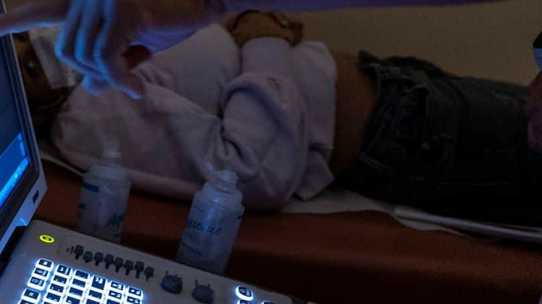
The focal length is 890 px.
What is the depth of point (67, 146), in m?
1.911
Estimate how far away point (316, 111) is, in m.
2.092
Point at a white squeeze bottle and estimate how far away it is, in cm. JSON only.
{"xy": [212, 223], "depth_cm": 141.7}
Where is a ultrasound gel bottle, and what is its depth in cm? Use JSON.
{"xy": [104, 196], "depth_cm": 143.0}
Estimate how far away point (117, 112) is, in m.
1.919
